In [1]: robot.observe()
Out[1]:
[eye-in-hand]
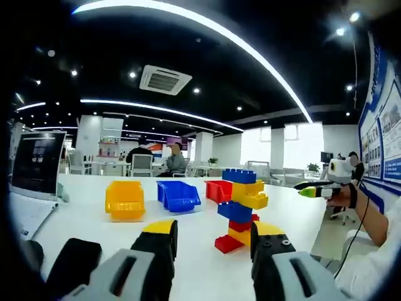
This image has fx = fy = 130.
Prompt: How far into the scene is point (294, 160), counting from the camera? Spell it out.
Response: Four hundred nine centimetres.

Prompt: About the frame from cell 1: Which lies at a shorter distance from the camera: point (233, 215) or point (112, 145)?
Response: Point (233, 215).

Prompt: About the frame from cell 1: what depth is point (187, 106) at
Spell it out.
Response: Four hundred three centimetres.

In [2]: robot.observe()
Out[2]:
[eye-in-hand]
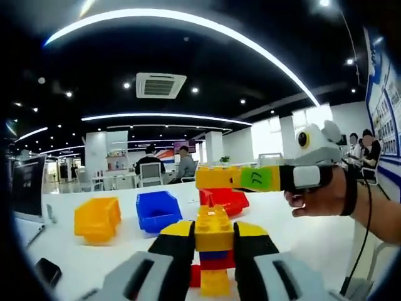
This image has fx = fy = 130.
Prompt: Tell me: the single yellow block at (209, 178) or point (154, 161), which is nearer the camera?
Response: The single yellow block at (209, 178).

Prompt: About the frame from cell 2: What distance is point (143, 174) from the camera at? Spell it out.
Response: Two hundred forty-one centimetres.

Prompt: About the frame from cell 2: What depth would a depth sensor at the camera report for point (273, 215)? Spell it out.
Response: Thirty-four centimetres.

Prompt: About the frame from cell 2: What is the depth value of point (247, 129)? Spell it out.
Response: Five hundred forty-two centimetres.

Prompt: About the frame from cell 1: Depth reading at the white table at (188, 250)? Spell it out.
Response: Twenty-one centimetres.

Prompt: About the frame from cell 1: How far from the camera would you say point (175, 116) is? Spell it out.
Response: Four hundred seventy-seven centimetres.

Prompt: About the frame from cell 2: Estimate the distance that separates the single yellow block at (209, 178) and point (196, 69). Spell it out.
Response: Two hundred seventy-eight centimetres.

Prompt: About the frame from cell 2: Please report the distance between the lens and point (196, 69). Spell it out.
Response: Two hundred nineteen centimetres.

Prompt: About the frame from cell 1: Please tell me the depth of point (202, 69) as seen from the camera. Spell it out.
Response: Two hundred twenty-two centimetres.

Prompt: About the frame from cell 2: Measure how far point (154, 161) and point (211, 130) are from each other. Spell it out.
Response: Three hundred sixty-eight centimetres.

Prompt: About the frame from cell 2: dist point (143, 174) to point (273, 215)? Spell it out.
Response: Two hundred fifty-seven centimetres.

